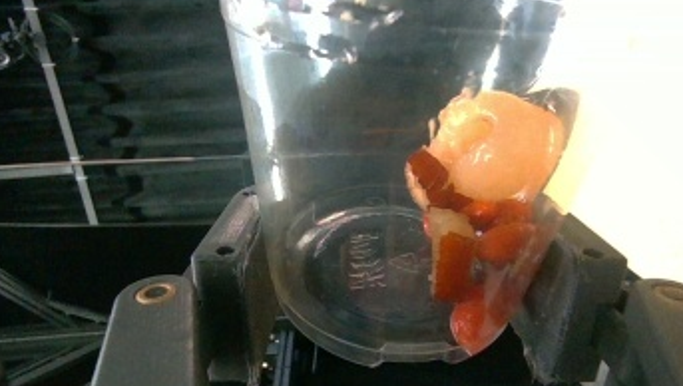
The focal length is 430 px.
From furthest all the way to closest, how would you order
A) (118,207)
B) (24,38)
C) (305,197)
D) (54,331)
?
(118,207) > (24,38) > (54,331) > (305,197)

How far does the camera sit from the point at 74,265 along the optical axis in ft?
5.124

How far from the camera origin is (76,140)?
2.285m

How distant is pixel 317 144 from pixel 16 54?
2.659 m

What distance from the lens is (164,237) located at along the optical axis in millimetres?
1566

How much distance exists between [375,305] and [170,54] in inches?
95.82

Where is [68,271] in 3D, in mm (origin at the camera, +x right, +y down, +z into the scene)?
(-985, 285, 1564)

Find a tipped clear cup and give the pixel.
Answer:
(395,162)

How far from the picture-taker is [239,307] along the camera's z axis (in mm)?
77

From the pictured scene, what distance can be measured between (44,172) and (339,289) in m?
2.715

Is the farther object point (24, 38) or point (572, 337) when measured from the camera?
point (24, 38)

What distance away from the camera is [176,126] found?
91.73 inches

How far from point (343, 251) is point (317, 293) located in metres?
0.011

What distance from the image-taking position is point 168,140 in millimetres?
2343

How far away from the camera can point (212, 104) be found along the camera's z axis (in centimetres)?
232.3

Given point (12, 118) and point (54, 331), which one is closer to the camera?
point (54, 331)

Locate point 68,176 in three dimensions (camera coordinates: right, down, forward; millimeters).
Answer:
(-1454, -89, 2320)

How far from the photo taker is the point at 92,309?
1.597m
